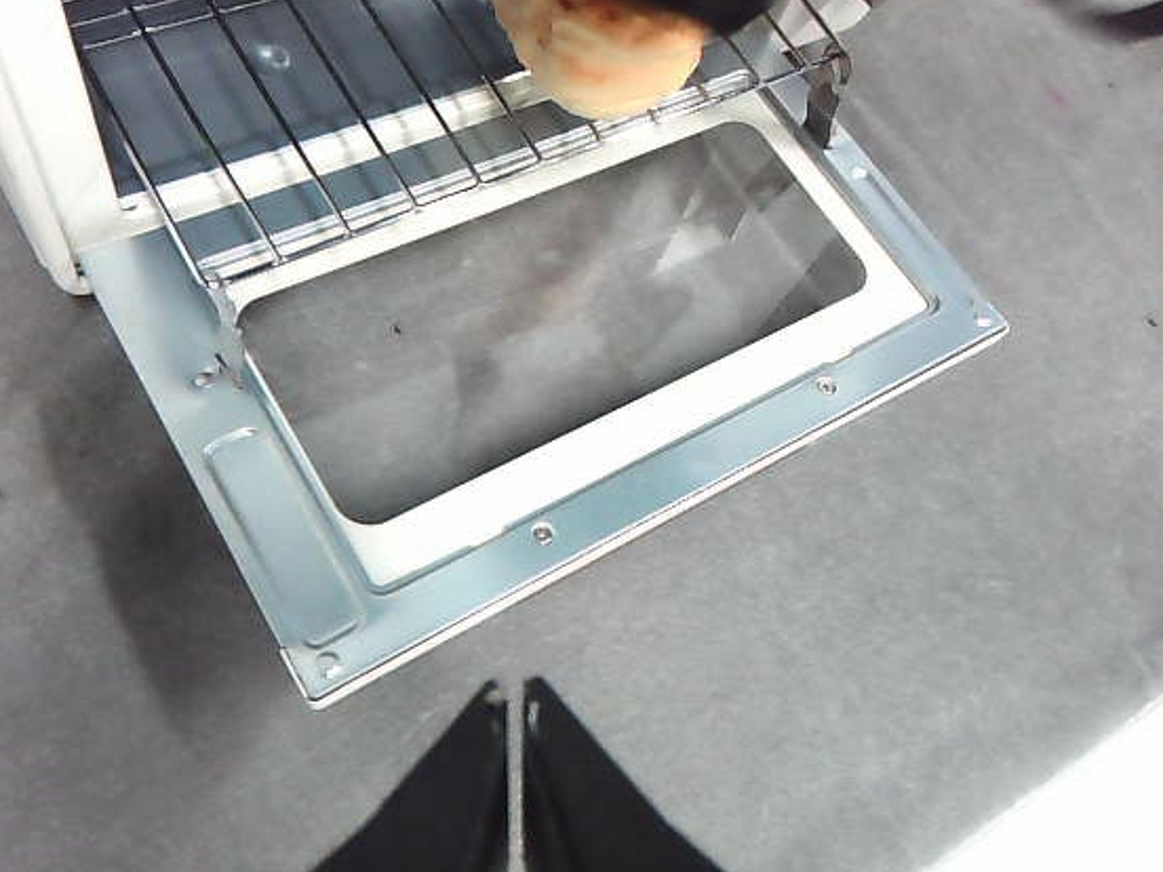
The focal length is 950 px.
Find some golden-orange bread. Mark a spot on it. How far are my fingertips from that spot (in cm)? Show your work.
Where the fingertips would meet: at (516, 673), depth ~ 13.3 cm
Golden-orange bread: at (607, 51), depth ~ 28.5 cm
Ahead = object depth - fingertip depth = 28.5 - 13.3 = 15.2 cm
Right of the fingertips ~ 2.7 cm
Down from the fingertips ~ -15.4 cm
Distance = sqrt(ahead**2 + right**2 + down**2) = sqrt(15.2**2 + 2.7**2 + (-15.4)**2) = 21.8 cm
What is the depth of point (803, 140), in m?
0.399
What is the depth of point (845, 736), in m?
0.333
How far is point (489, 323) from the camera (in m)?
0.373
